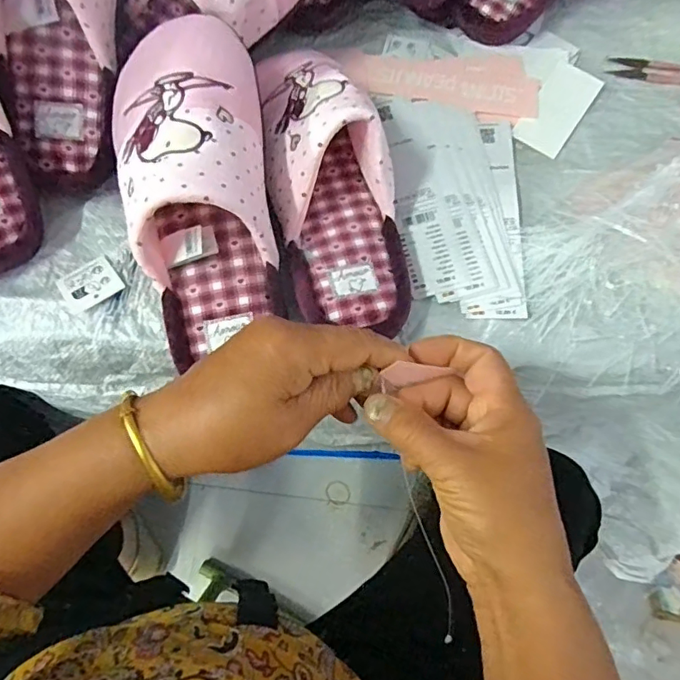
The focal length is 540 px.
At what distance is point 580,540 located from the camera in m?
0.455

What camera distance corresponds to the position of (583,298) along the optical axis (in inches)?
15.82

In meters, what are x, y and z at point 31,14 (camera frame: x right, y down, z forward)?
(-0.221, -0.233, 0.384)

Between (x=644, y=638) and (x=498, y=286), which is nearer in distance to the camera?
(x=498, y=286)

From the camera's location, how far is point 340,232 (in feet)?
1.300

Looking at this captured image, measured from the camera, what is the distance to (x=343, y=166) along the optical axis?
0.415 metres

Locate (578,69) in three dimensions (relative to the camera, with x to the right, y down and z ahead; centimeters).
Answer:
(21.5, -24.4, 48.3)

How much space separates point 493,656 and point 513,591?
4.5 centimetres

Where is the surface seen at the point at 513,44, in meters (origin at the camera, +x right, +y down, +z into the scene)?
(0.161, -0.274, 0.497)

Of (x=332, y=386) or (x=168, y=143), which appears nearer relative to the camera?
(x=332, y=386)

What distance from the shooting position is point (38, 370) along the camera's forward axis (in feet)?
1.378

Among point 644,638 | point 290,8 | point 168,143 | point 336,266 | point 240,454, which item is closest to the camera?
point 240,454

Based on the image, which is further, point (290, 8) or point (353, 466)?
point (353, 466)

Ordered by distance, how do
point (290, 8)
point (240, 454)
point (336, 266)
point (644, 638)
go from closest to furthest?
1. point (240, 454)
2. point (336, 266)
3. point (290, 8)
4. point (644, 638)

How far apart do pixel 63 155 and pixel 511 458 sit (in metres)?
0.388

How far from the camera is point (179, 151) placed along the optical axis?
0.321 metres

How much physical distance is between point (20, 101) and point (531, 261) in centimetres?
40.2

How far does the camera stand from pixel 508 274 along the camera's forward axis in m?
0.404

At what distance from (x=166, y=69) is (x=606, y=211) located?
0.333 metres

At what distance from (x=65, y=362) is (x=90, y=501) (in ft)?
0.623

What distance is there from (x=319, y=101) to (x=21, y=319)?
0.877 feet

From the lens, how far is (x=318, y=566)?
2.735ft

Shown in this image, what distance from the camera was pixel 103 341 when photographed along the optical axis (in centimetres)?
39.4
